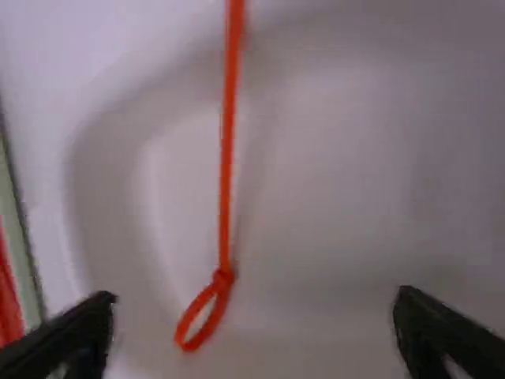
**Figure out if the end effector must move up or down in its own image frame to point at the shallow white dish at (110, 158).**
up

**How far does the camera sit from the shallow white dish at (110, 158)?**
6.2 inches

**How much do the fingers need to go left or right to get in line with the shallow white dish at (110, 158)?**
left by 2.9 inches

